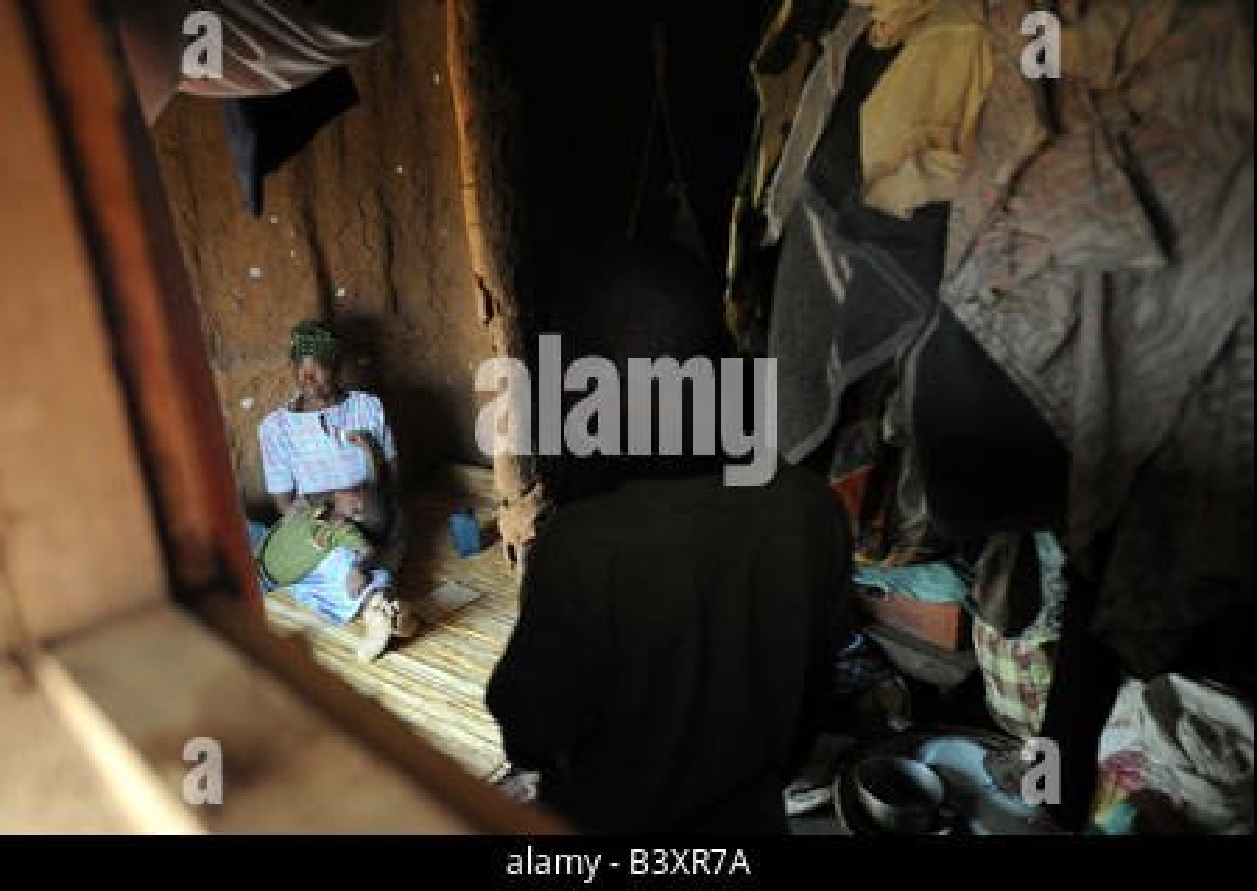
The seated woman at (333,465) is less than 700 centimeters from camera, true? yes
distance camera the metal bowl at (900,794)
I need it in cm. about 195.0 centimeters
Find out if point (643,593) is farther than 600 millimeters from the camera yes
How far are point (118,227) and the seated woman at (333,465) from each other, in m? about 2.340 meters
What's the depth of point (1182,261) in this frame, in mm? about 1142 millimeters
